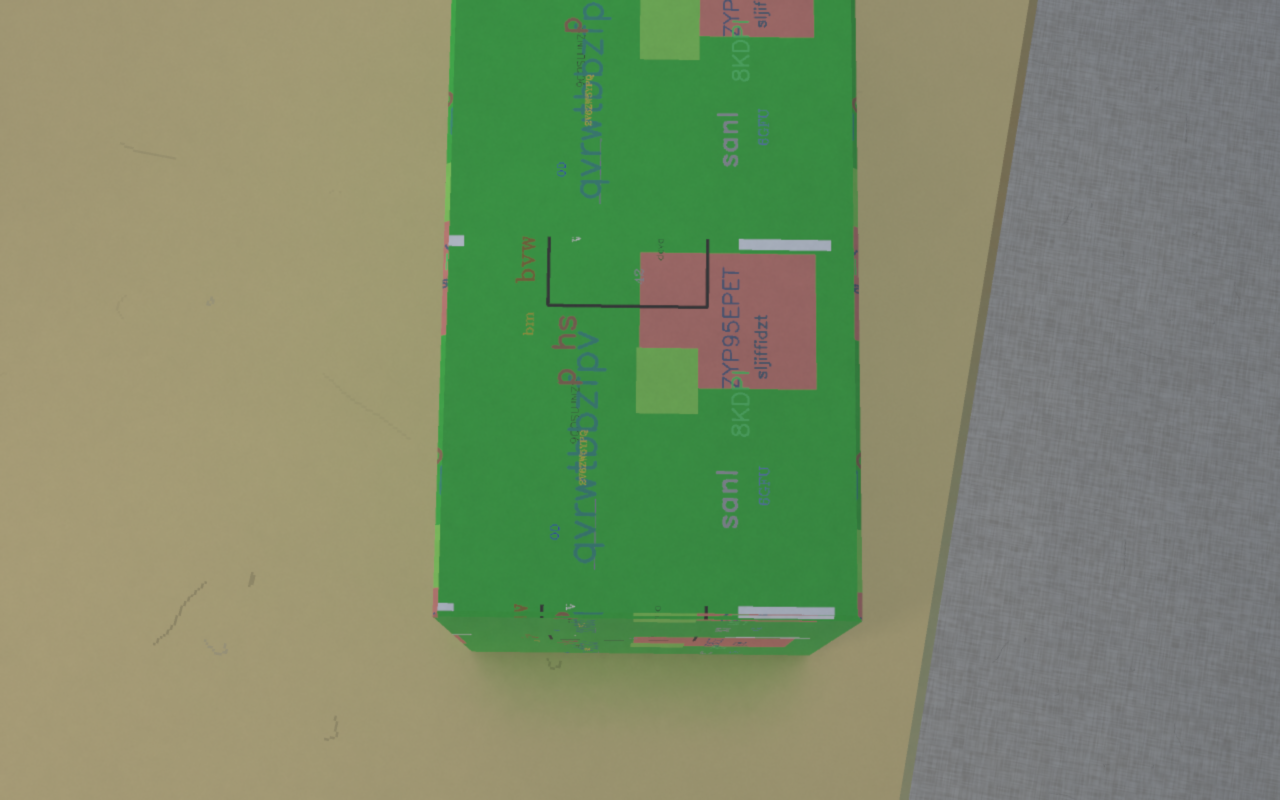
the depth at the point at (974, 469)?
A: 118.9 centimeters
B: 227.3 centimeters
A
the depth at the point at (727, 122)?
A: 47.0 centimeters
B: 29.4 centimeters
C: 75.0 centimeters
B
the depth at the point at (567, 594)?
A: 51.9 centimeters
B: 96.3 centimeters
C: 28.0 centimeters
C
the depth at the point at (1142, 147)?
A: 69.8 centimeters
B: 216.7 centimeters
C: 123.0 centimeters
C
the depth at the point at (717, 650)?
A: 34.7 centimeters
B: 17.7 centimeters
A
